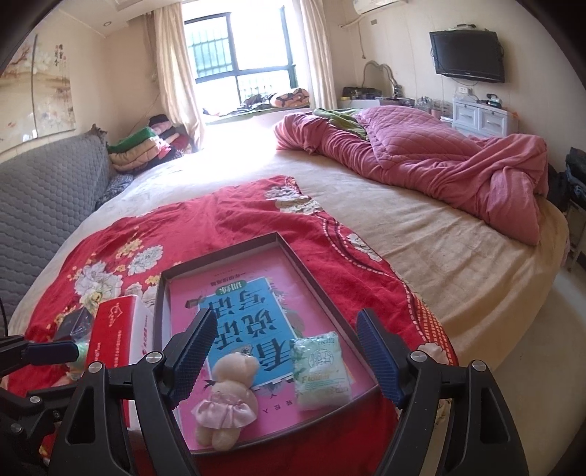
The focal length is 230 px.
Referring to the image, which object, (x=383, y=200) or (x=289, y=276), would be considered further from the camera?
(x=383, y=200)

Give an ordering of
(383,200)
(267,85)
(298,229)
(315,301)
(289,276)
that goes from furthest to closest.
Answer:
1. (267,85)
2. (383,200)
3. (298,229)
4. (289,276)
5. (315,301)

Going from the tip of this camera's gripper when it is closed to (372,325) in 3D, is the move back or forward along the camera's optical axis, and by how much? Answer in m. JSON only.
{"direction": "back", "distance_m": 0.032}

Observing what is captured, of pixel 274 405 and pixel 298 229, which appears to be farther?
pixel 298 229

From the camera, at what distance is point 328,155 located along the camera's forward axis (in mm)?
851

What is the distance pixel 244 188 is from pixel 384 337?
669 millimetres

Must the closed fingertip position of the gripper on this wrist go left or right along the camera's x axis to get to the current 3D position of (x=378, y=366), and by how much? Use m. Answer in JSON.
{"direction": "right", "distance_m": 0.037}

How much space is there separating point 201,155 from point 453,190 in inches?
59.77

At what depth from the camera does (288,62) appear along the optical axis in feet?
9.029

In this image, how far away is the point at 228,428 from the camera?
0.140 meters

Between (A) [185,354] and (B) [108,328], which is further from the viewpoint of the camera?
(B) [108,328]

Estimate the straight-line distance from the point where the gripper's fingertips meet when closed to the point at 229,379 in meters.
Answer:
0.117

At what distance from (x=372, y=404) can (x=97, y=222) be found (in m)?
1.173

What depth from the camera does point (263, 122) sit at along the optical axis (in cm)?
261.5

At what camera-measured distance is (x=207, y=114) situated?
2688mm

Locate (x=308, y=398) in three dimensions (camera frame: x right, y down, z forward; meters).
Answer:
(0.018, 0.132, 0.170)

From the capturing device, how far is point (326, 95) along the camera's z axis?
2.446m

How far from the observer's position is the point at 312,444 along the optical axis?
6.09 inches

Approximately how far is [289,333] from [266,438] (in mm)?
137

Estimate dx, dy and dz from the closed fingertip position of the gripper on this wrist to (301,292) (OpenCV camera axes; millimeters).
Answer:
(18, 22, 188)

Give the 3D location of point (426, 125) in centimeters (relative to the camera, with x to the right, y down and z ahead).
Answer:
(52.4, -47.6, 64.6)

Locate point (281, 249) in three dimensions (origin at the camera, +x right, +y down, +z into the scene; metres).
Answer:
(-0.012, -0.003, 0.397)

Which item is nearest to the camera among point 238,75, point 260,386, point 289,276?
point 260,386

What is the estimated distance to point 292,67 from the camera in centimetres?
281.3

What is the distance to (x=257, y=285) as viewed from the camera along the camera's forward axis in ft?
1.117

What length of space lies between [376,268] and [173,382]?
0.306 meters

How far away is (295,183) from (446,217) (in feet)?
1.455
